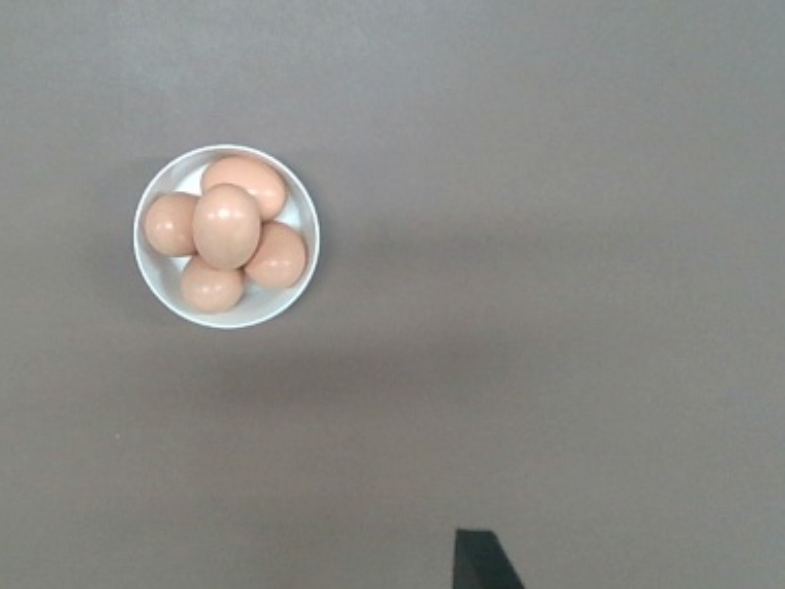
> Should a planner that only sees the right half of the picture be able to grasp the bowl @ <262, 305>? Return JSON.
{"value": "no"}
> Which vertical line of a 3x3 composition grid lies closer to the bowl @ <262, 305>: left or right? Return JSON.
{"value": "left"}
